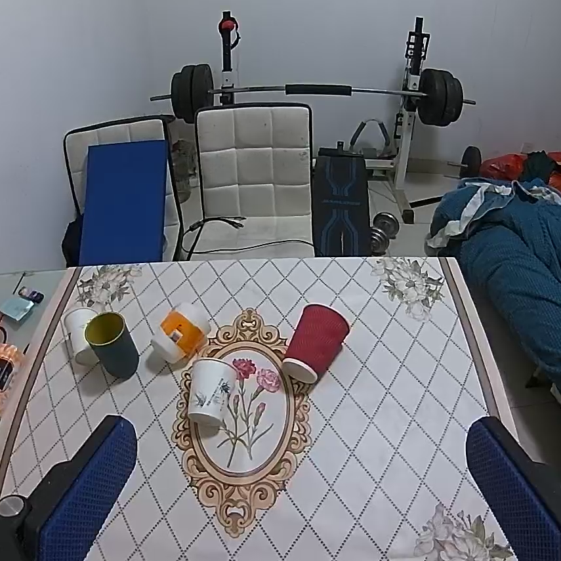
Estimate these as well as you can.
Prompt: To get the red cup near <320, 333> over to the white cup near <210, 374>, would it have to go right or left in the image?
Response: left

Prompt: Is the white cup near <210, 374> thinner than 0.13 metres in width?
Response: yes

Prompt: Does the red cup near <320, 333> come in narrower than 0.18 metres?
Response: yes

